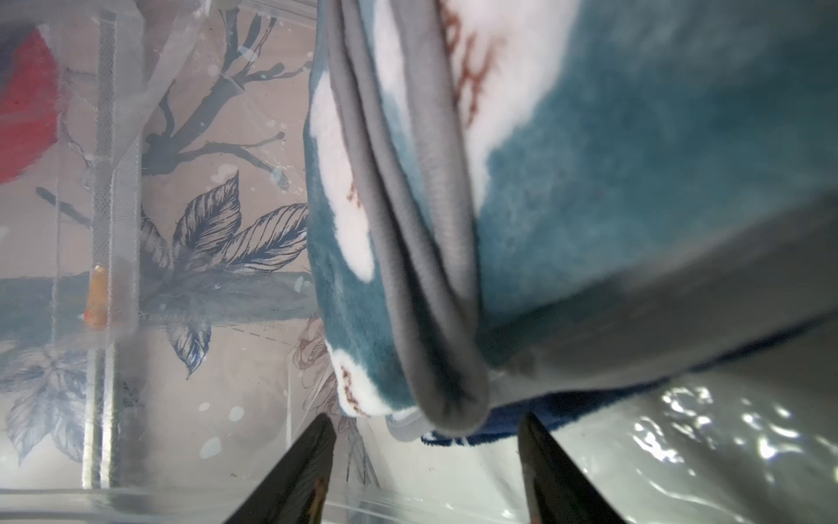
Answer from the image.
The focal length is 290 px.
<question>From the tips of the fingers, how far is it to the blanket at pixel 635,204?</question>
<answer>84 mm</answer>
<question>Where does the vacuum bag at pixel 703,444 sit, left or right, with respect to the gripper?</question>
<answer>right</answer>
